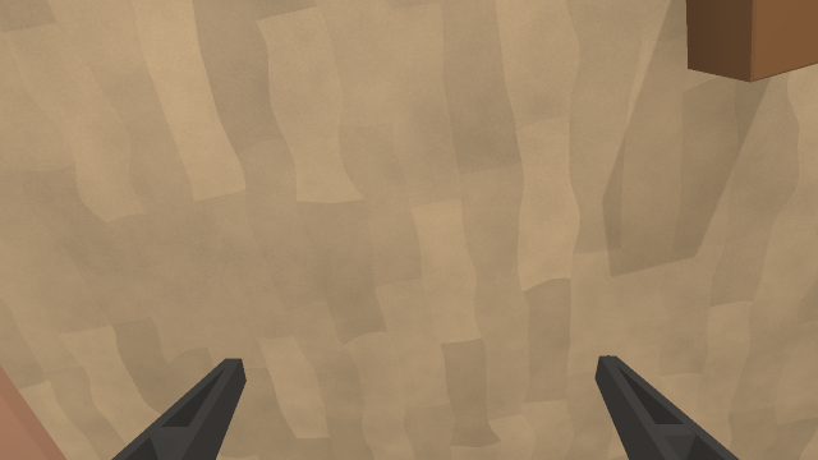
Centering the tool tip on the cube calls for a sideways translation of 99 mm right.
Centering the tool tip on the point at (688, 63) calls for a sideways translation of 101 mm right.
Centering the tool tip on the point at (587, 183) calls for a sideways translation of 71 mm right.
